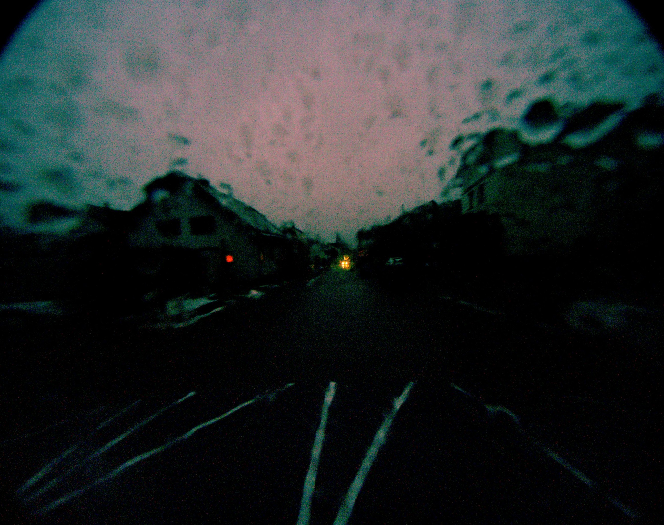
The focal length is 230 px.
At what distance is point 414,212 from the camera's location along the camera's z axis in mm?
46038

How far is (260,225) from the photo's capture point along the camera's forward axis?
21.7 m

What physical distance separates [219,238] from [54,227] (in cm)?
3136

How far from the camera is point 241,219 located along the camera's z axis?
712 inches

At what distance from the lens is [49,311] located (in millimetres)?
6565

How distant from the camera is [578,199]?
1112 cm

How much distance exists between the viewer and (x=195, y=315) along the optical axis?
21.8 ft

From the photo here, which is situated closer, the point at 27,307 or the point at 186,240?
the point at 27,307

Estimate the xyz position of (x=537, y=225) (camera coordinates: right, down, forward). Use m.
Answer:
(10.03, -1.96, 11.44)

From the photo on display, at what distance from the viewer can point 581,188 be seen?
36.3 ft

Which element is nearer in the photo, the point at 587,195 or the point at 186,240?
the point at 587,195

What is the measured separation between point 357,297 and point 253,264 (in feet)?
33.0

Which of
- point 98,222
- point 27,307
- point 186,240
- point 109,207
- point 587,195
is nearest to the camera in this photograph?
point 27,307

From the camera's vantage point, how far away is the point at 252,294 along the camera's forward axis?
1190 centimetres

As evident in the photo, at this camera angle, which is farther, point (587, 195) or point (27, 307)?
point (587, 195)

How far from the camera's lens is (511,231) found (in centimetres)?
1173

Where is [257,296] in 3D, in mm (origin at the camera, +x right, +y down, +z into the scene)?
(-3830, 1601, 11751)

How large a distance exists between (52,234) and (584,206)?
53505 millimetres

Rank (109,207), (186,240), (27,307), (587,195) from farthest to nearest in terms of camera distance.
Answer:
(109,207)
(186,240)
(587,195)
(27,307)

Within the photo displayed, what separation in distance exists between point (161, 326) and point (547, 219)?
16.1 meters

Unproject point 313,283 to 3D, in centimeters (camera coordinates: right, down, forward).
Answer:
(-165, 150, 1920)

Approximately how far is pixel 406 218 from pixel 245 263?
128 ft

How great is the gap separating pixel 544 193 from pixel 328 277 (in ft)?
65.7
